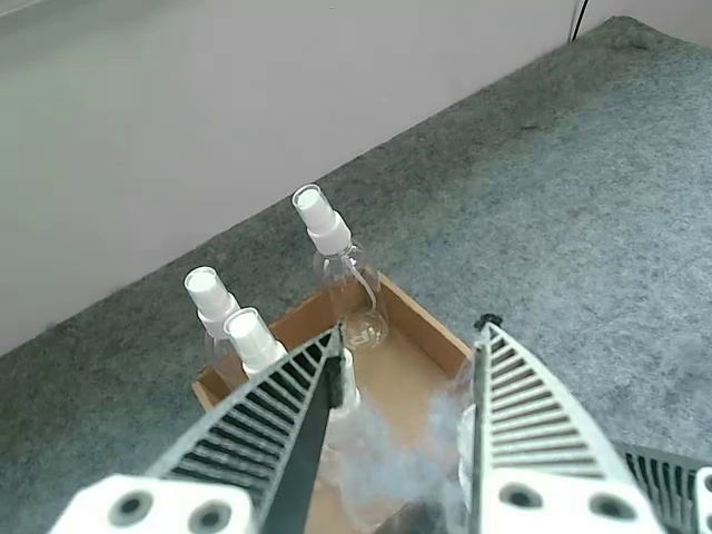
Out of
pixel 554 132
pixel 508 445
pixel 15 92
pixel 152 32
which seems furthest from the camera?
pixel 554 132

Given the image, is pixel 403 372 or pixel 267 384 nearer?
pixel 267 384

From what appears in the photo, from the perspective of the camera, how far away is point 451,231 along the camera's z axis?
1.445 feet

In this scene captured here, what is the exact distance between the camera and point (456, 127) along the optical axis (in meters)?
0.532

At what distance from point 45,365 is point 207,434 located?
0.410m

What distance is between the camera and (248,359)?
23.1cm

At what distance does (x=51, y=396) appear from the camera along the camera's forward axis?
0.403m

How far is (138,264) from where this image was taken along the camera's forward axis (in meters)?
0.468

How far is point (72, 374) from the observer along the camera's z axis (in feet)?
1.359

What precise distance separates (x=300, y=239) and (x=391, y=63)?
197 millimetres

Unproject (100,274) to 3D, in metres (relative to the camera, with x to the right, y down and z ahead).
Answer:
(-0.229, 0.007, 0.453)

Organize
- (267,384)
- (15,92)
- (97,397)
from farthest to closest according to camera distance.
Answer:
(97,397) > (15,92) > (267,384)

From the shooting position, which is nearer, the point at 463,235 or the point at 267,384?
the point at 267,384

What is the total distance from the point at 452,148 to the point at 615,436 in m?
0.309

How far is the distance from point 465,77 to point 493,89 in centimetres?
3.4

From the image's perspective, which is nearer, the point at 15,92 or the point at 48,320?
the point at 15,92

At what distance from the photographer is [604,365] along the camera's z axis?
33.9 centimetres

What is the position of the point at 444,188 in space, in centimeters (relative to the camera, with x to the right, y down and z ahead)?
(8.4, -7.4, 47.7)

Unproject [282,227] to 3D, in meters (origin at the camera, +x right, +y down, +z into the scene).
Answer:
(-0.071, -0.038, 0.482)

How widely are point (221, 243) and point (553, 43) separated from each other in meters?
0.464

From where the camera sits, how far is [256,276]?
44.8 cm

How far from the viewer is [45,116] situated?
35.7 centimetres

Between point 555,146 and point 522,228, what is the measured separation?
114 millimetres
